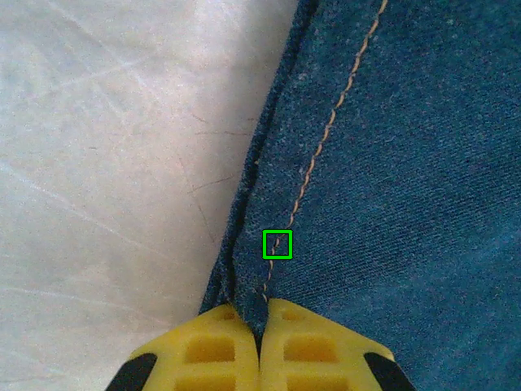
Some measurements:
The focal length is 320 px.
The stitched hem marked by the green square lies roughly 27 millimeters from the fingertips.
